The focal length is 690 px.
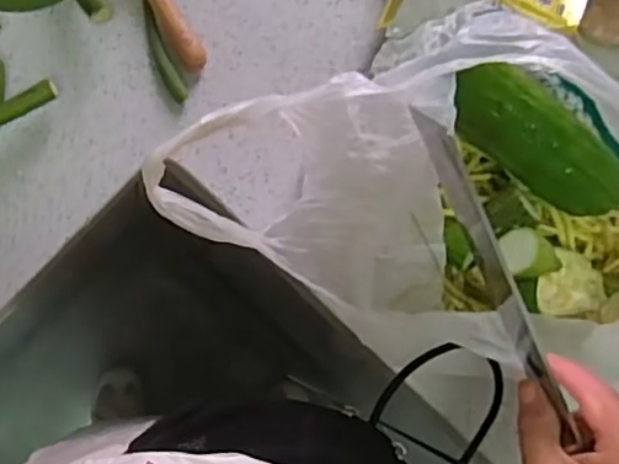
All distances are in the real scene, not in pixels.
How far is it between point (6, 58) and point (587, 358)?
0.489 m

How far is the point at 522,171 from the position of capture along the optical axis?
525 millimetres

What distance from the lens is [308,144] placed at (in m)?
0.431

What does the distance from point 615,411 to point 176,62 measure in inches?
15.36

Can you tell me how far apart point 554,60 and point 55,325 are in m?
1.137

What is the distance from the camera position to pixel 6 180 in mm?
528

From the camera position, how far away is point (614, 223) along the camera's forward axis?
59.0cm

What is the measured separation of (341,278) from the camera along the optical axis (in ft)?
1.531

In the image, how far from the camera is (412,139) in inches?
17.39

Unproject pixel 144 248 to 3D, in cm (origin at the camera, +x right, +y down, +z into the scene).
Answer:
(-45.3, 4.4, 182.9)

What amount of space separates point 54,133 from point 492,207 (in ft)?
1.109

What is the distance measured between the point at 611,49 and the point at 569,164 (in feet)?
0.631

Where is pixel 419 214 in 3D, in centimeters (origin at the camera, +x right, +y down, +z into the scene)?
(6.6, -1.0, 48.7)

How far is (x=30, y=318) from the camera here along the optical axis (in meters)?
1.283

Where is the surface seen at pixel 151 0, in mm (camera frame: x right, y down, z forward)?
(-131, -187, 559)

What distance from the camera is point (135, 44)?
1.851 feet

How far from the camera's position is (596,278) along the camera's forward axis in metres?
0.559
